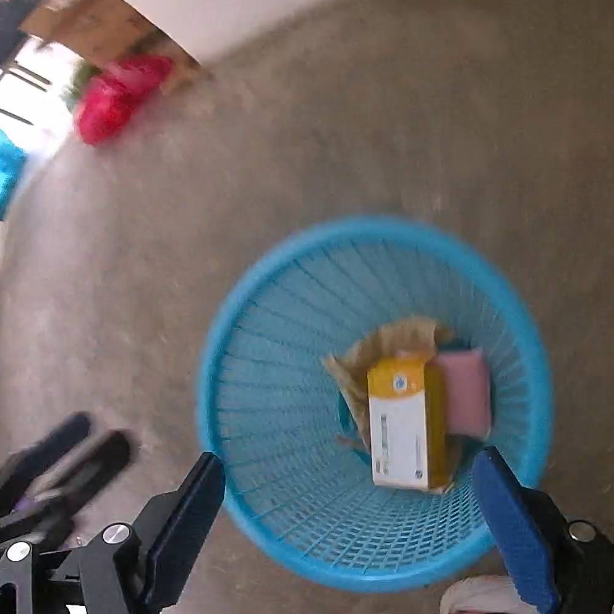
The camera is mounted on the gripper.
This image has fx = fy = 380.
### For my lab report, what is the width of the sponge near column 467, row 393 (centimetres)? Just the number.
4.3

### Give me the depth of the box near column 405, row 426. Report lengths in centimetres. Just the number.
35.4

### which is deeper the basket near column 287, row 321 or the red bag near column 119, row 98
red bag

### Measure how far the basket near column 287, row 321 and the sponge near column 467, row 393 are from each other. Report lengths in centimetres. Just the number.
17.6

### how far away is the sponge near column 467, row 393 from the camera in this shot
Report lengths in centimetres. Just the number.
34.5

